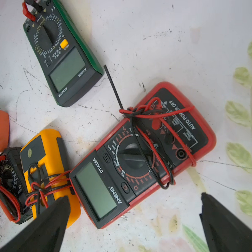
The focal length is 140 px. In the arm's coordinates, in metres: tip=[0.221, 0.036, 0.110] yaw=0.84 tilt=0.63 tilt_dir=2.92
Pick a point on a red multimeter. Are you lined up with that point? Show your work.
Red multimeter: pixel (140, 152)
Where the gripper would land, going straight down: (152, 178)
Gap right in the image ≈ -0.012 m
Gap up in the image ≈ 0.025 m
Image right, in the arm's axes = (cos(yaw), sin(yaw)) = (cos(0.84), sin(0.84)) = (0.667, 0.745)
Image up, in the arm's axes = (-sin(yaw), cos(yaw)) = (-0.745, 0.667)
Move = gap right · image right + gap up · image up = -0.012 · (0.667, 0.745) + 0.025 · (-0.745, 0.667) = (-0.027, 0.008) m
Target = tip + move = (0.221, 0.036) + (-0.027, 0.008) = (0.194, 0.044) m
Distance to move = √((-0.027)² + 0.008²) = 0.028 m
Lined up (within 0.02 m)? 0.028 ≥ 0.02, so no
